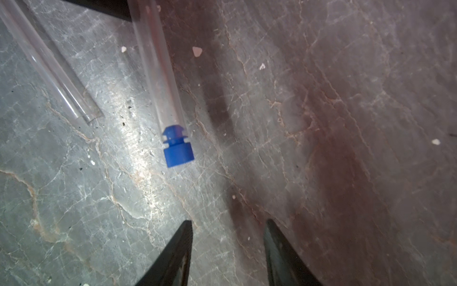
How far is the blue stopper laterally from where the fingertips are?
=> 2.5 cm to the left
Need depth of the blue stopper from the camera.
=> 8.4 cm
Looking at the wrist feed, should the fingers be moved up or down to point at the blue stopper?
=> up
